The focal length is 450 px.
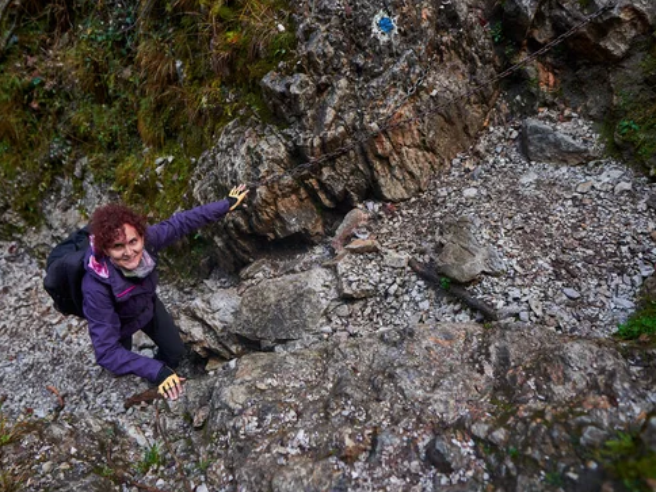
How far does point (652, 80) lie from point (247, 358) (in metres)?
5.05

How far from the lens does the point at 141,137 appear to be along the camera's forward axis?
21.9 ft

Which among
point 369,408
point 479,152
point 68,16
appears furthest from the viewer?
point 68,16

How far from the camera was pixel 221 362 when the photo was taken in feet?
17.0

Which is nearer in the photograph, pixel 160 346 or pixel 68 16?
pixel 160 346

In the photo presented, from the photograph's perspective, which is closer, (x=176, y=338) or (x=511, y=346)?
(x=511, y=346)

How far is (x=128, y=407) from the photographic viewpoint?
461cm

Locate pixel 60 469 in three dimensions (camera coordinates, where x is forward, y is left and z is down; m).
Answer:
(3.65, 2.22, 1.86)

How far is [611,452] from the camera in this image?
2.72m

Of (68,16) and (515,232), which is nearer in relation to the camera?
(515,232)

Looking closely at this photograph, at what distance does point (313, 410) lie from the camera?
3714 mm

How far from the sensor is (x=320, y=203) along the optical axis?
5.71 metres

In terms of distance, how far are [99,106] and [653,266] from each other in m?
7.52

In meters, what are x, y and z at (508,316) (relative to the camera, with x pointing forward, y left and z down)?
(4.14, -1.61, 0.63)

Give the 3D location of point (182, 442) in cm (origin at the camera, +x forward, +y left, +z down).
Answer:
(394, 129, 174)

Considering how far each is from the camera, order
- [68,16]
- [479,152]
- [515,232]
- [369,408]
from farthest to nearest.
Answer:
1. [68,16]
2. [479,152]
3. [515,232]
4. [369,408]

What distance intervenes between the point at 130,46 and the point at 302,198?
3.79m

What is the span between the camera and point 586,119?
5.24 meters

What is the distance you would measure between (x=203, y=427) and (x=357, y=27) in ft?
15.1

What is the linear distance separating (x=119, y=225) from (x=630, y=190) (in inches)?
191

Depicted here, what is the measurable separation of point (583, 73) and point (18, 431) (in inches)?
270

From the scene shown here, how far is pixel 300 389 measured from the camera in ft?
12.9

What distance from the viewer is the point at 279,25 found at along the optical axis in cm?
545
